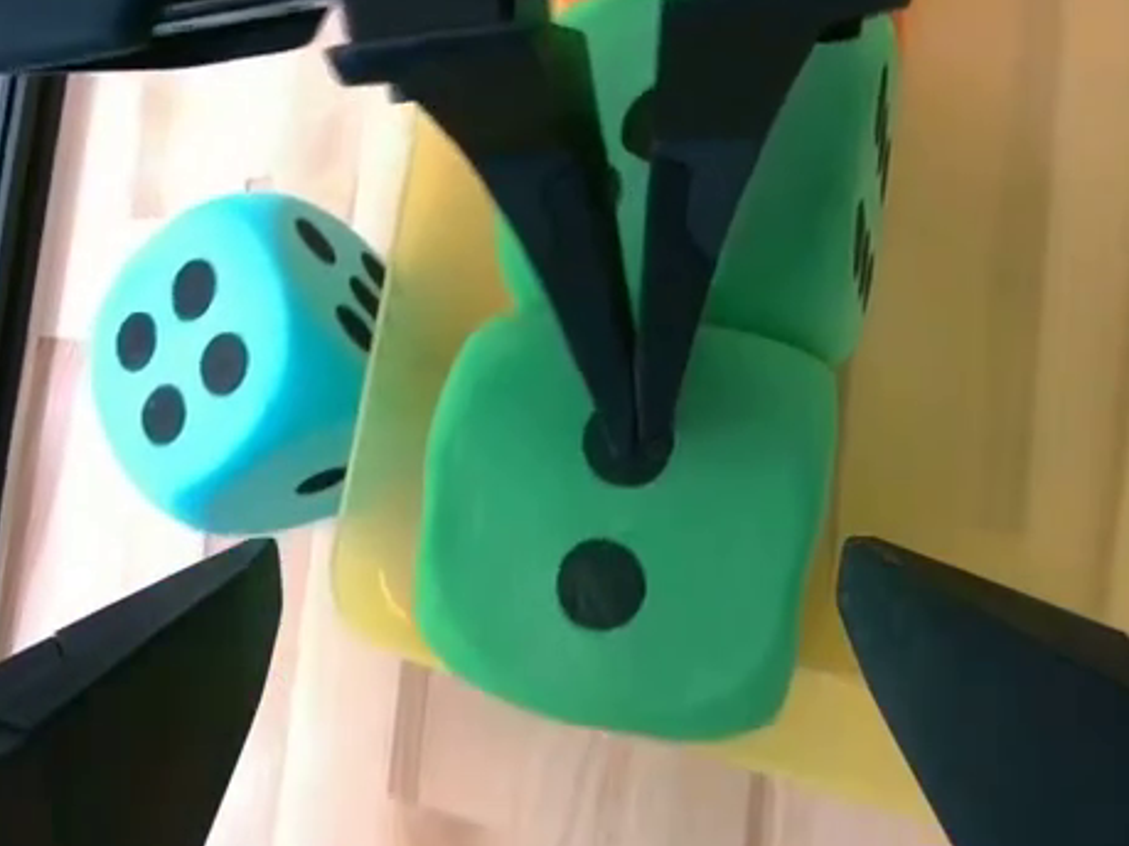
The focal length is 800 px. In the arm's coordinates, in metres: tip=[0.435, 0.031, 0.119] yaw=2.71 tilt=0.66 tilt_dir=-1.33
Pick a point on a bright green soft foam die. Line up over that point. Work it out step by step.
Bright green soft foam die: pixel (608, 593)
Where the gripper would land: (645, 561)
Gap right in the picture: about -0.007 m
Gap up in the picture: about -0.006 m
Picture right, in the arm's axes = (cos(yaw), sin(yaw)) = (cos(2.71), sin(2.71)) = (-0.908, 0.418)
Picture up, in the arm's axes = (-sin(yaw), cos(yaw)) = (-0.418, -0.908)
Move = gap right * picture right + gap up * picture up = -0.007 * (-0.908, 0.418) + (-0.006) * (-0.418, -0.908) = (0.009, 0.003) m
New position = tip + move = (0.435, 0.031) + (0.009, 0.003) = (0.444, 0.034) m
Length of the move = sqrt(0.009^2 + 0.003^2) = 0.009 m
Lined up before the move (within 0.02 m)? 0.009 < 0.02, so yes
